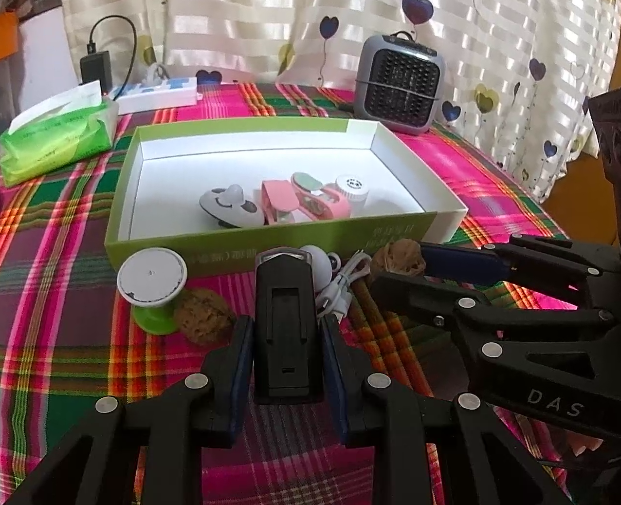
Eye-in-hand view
Say the depth of the power strip @ (159, 93).
32.6 centimeters
distance camera the green box @ (236, 252)
15.8 centimeters
please estimate depth for pixel (413, 16)
42.5 centimeters
How far into the scene is the white-topped green stand @ (152, 286), counting from the camera?
11.9 centimeters
What distance separates the tissue pack @ (57, 135) from the camera?
20.5 centimeters
How much distance lies between the plaid tablecloth @ (42, 354) and the tissue pack @ (57, 135), point to point?
23.0 centimeters
Depth reading at the plaid tablecloth @ (42, 354)?
10.6 centimeters
Using depth, how far is the white-topped green stand @ (152, 286) from the power strip @ (159, 93)?
33.7 centimeters
